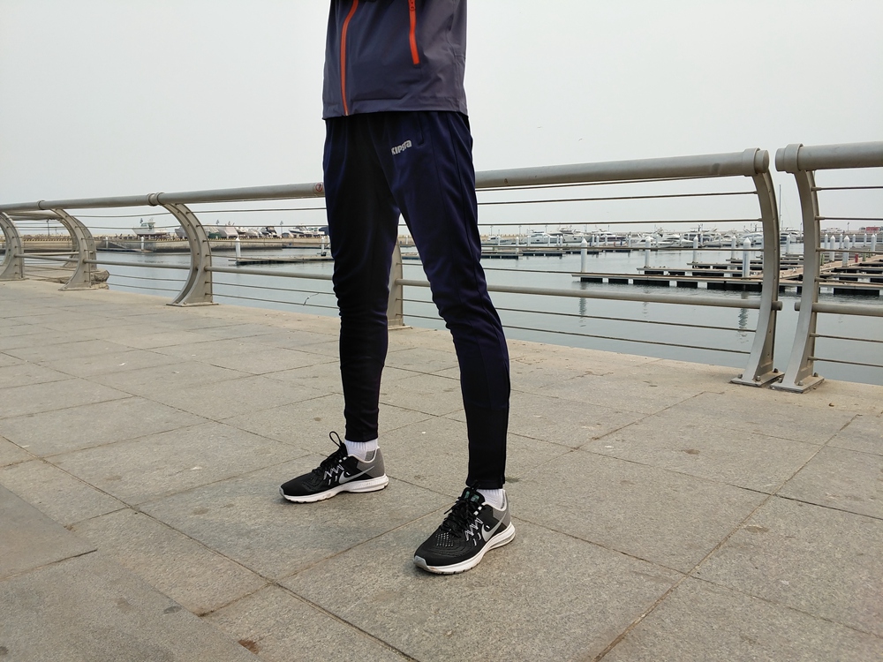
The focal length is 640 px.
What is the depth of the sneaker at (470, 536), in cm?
146.3
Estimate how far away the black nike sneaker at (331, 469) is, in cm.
180.8
